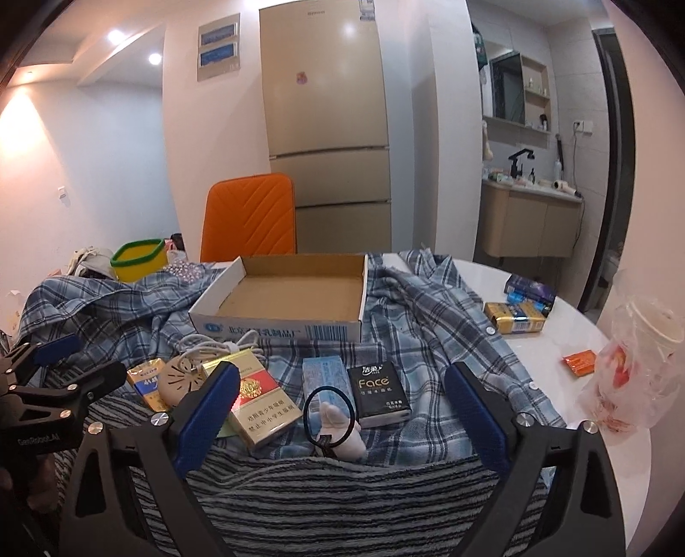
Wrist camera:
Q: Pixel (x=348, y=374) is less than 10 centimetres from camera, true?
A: no
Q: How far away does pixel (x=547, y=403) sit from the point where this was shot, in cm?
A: approximately 19.4 centimetres
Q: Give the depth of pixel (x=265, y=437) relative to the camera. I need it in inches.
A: approximately 7.0 inches
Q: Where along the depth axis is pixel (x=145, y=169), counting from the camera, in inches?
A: approximately 91.4 inches
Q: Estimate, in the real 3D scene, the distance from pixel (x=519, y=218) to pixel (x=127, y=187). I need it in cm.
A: approximately 370.4 centimetres
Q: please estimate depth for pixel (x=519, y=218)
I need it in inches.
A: approximately 45.9 inches
